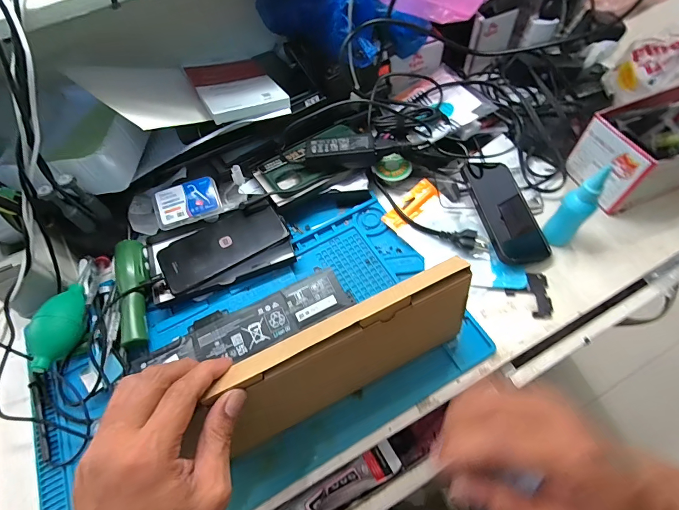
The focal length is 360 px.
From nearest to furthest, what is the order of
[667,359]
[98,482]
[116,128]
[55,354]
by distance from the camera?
[98,482] → [55,354] → [116,128] → [667,359]

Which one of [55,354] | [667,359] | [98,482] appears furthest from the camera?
[667,359]

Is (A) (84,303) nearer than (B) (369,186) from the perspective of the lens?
Yes

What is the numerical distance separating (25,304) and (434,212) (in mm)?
522

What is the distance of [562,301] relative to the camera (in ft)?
1.380

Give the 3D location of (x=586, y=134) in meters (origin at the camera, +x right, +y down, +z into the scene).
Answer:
(0.319, -0.156, 0.464)

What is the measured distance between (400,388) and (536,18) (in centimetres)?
62.7

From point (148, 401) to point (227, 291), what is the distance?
22.0 centimetres

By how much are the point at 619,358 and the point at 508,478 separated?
1.331 m

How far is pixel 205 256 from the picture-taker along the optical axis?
1.462 feet

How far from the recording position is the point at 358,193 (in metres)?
0.516

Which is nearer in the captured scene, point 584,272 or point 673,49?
point 584,272

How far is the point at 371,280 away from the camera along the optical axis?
45.3 centimetres

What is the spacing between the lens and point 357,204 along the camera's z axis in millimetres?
523

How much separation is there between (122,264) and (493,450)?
446 mm

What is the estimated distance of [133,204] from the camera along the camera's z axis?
1.659 ft

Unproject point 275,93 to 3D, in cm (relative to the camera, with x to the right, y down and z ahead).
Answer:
(-8.5, -21.5, 47.9)

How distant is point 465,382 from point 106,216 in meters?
0.475

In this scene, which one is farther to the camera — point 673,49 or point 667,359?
point 667,359

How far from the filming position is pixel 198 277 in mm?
430

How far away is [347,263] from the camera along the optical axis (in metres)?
0.469

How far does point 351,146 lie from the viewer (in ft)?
1.578

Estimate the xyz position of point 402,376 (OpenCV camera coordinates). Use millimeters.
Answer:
(70, 134, 395)
